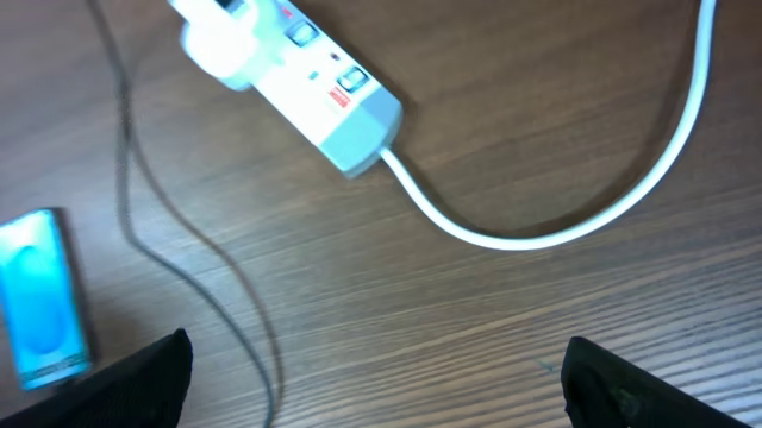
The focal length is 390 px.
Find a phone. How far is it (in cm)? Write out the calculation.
Position in the image: (45, 333)
Endpoints: (21, 217), (56, 382)
Apparent size = √((56 − 21)² + (382 − 217)²) = 169 px
Real size ≈ 14.5 cm
Distance from the camera = focal length × real size / apparent size = 390 × 14.5 / 169 = 33.5 cm
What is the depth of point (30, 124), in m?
0.350
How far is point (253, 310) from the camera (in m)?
0.302
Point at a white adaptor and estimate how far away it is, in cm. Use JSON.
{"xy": [253, 41], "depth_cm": 26.1}
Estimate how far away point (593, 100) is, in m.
0.276
